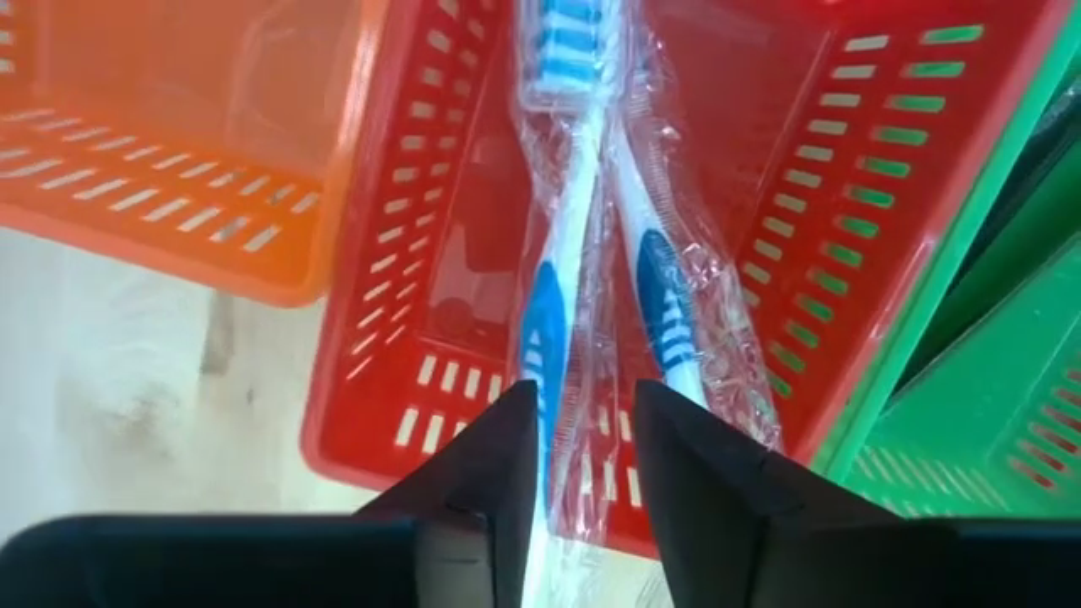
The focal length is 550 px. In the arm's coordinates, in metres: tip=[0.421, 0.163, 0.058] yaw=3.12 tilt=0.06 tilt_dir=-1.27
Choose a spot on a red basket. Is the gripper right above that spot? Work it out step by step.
Red basket: at (423, 321)
Spot straight below the gripper: (581, 312)
Error right in the picture ≈ -0.049 m
Error up in the picture ≈ -0.002 m
Picture right, in the arm's axes = (cos(yaw), sin(yaw)) = (cos(3.12), sin(3.12)) = (-1.000, 0.022)
Picture up, in the arm's axes = (-sin(yaw), cos(yaw)) = (-0.022, -1.000)
Move = error right × picture right + error up × picture up = -0.049 × (-1.000, 0.022) + (-0.002) × (-0.022, -1.000) = (0.049, 0.001) m
Target = tip + move = (0.421, 0.163) + (0.049, 0.001) = (0.470, 0.164) m
Distance to move = √(0.049² + 0.001²) = 0.049 m
Lined up (within 0.02 m)? 0.049 ≥ 0.02, so no
